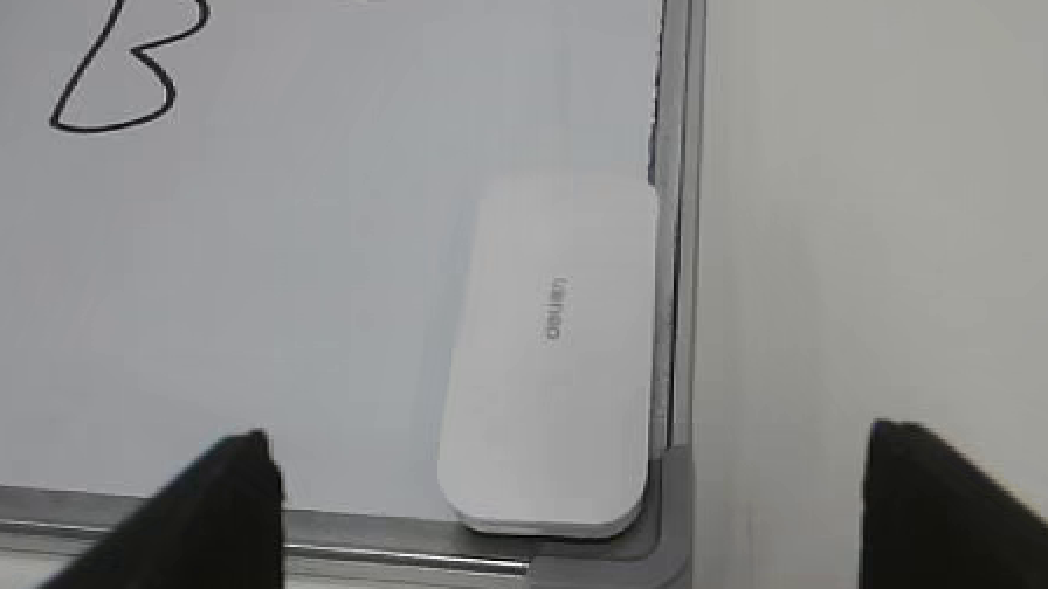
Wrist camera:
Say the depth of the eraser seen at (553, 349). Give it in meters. 0.360 m.
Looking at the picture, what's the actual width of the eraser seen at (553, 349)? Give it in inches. 2.5 in.
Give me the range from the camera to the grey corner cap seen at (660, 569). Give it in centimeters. 32.2 cm.
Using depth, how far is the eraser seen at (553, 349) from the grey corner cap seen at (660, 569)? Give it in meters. 0.077 m.
